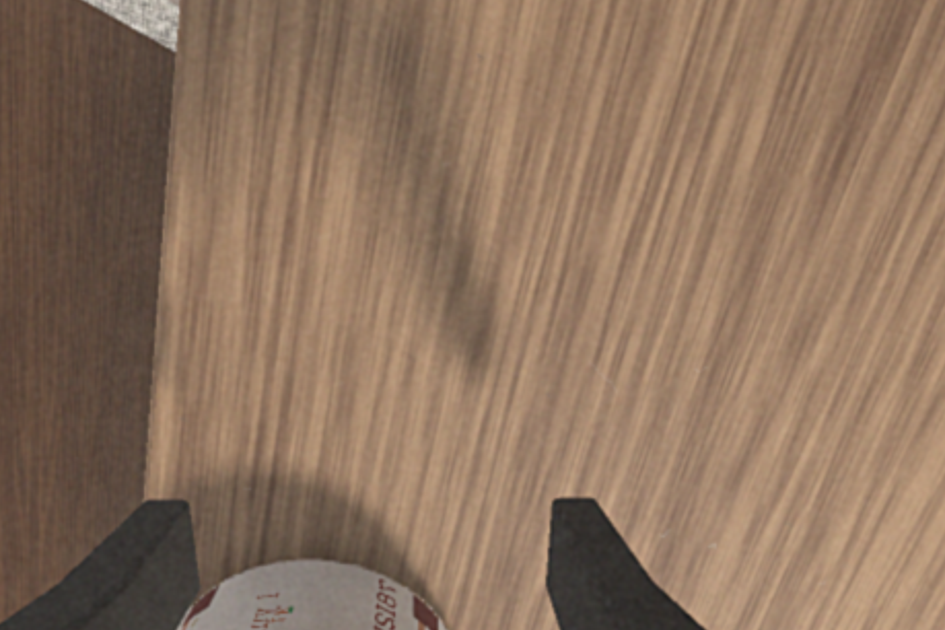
How much farther forward along the gripper's axis is the point at (690, 91) than the fingertips?
[1] 0.5 in
[2] 1.5 in
[3] 0.9 in
Answer: [2]
How much should the hand move in the plane normal to the approach direction to point right at the point at (690, 91)?
[1] 2.7 in to the right, 3.5 in down
[2] 2.7 in to the right, 3.5 in up
[3] 2.7 in to the left, 3.5 in up
[4] 2.7 in to the left, 3.5 in down
Answer: [2]
The point at (433, 231) is on the left or the right of the end effector?
[1] right
[2] left
Answer: [1]
